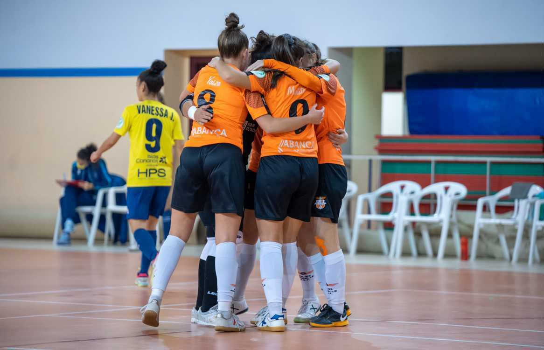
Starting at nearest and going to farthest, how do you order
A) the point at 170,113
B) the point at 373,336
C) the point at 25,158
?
the point at 373,336, the point at 170,113, the point at 25,158

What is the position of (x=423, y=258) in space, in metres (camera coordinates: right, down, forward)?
(1.72, 0.94, 17.62)

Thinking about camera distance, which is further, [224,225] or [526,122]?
[526,122]

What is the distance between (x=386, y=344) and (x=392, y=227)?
1312 centimetres

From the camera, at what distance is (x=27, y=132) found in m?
21.4

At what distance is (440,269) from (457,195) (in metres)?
2.78

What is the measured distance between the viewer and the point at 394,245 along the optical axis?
58.0 feet

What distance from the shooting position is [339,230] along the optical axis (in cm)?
1942

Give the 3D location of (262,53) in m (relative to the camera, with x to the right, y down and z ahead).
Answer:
(-0.05, -0.62, 8.00)

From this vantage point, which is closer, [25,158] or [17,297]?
[17,297]

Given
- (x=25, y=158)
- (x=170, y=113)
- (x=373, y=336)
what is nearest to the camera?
(x=373, y=336)

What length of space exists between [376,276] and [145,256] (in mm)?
2713

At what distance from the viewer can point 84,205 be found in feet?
64.5

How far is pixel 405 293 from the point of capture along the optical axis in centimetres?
1102

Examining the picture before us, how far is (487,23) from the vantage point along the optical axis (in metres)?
18.0

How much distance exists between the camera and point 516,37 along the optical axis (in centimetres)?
1784

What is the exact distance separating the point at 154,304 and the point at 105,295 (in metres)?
2.96

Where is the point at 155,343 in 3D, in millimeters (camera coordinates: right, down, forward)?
(-513, 739, 6848)

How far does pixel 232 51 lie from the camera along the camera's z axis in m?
7.70

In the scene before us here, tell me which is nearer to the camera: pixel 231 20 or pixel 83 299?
pixel 231 20

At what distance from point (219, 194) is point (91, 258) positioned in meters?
8.38

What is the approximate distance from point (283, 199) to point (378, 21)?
11286 mm

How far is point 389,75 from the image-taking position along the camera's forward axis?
95.8 ft
